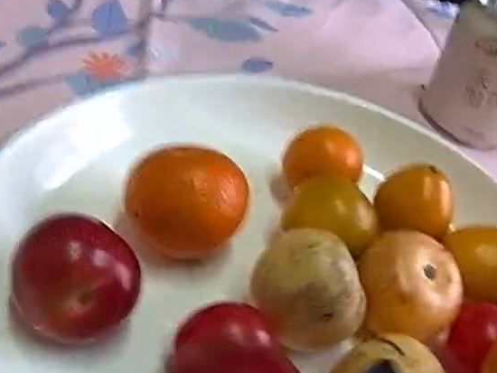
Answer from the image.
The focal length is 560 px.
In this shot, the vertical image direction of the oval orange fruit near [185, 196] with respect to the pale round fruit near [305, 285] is up.
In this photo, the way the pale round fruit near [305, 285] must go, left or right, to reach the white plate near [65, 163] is left.
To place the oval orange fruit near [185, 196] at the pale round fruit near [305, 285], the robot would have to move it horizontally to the right in the image.
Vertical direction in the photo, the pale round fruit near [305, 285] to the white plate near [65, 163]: up.
